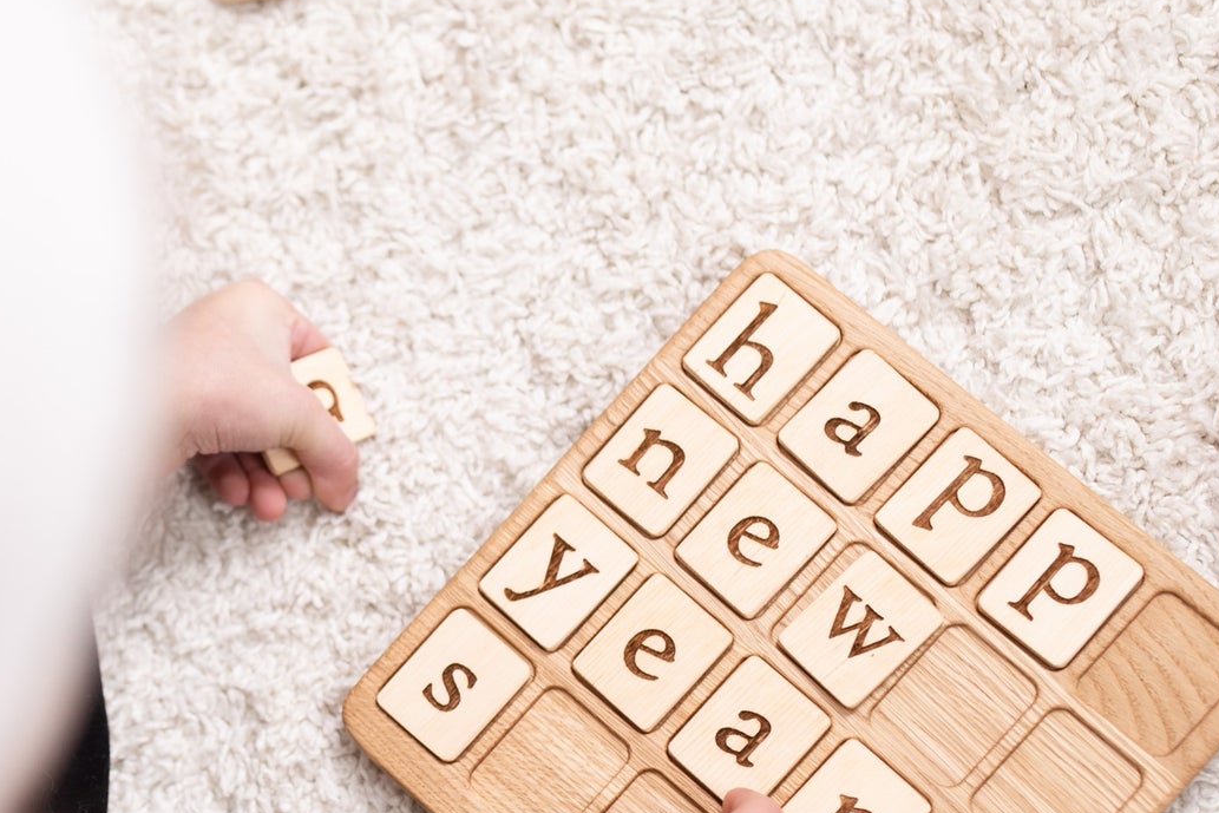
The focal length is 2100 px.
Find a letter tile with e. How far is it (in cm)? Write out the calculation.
Position in the image: (651, 651)
Endpoints: (603, 697), (699, 605)
Span in the image = sqrt((699 - 603)^2 + (697 - 605)^2) = 133 px
Actual span: about 3.6 cm
Depth = focal length * actual span / span in the image = 2100 * 3.6 / 133 = 56.8 cm
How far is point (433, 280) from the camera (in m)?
0.60
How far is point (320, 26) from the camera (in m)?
0.61
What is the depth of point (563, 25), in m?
0.61
